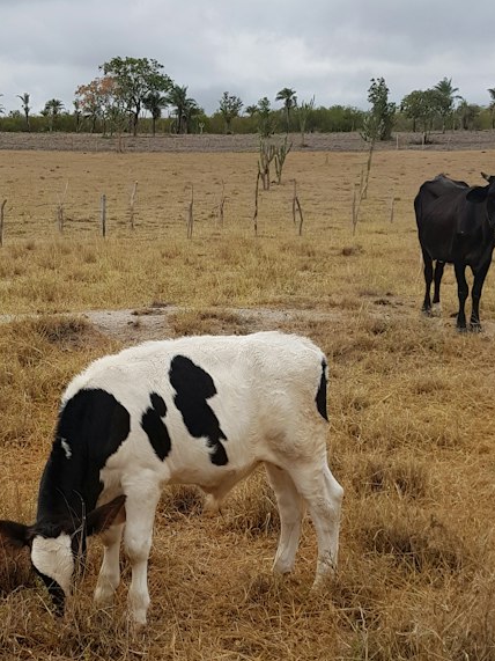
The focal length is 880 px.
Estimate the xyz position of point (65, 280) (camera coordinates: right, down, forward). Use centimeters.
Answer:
(-309, -81, 1507)

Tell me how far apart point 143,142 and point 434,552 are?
71552 millimetres

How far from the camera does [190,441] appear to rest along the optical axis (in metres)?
4.56

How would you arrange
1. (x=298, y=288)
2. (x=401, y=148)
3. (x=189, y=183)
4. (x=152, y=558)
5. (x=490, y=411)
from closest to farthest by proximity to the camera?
1. (x=152, y=558)
2. (x=490, y=411)
3. (x=298, y=288)
4. (x=189, y=183)
5. (x=401, y=148)

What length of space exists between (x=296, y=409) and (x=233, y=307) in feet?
24.4

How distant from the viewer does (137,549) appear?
14.3 ft

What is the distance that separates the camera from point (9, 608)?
166 inches

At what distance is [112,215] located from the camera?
31457mm

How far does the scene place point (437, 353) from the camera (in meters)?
10.3

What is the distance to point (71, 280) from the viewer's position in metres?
15.2

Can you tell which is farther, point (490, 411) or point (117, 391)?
point (490, 411)

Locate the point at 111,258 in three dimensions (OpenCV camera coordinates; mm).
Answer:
(-2726, -1385, 17880)

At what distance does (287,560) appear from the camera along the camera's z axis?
5015 mm

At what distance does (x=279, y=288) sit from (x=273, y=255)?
4.68m

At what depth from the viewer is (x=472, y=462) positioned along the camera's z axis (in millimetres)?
6945

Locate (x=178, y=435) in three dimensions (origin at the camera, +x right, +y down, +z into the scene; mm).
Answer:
(-360, 552, 4538)

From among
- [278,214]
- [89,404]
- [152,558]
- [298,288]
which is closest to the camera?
[89,404]

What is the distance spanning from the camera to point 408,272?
58.0ft

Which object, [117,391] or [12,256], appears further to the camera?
[12,256]

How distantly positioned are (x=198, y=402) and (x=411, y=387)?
466 cm

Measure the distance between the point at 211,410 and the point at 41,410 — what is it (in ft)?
12.1

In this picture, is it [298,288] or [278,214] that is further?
[278,214]

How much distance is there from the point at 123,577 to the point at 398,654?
1786 mm
